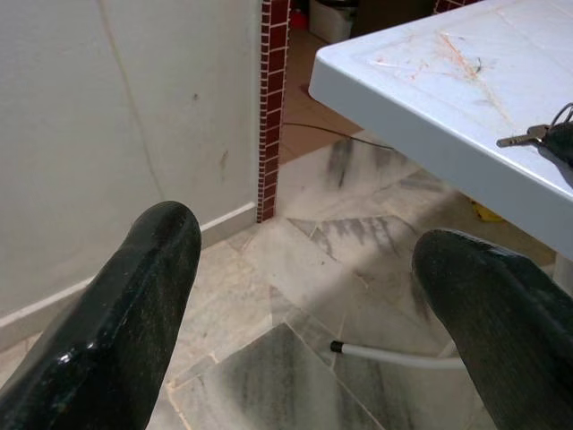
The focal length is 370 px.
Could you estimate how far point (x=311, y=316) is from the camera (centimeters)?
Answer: 93.3 cm
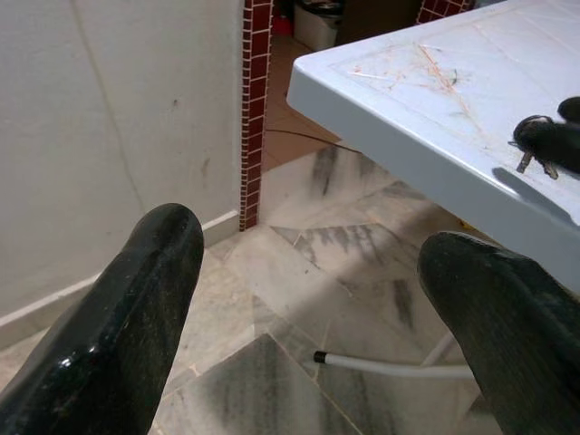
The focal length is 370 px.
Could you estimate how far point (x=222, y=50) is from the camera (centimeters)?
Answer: 74.7 cm
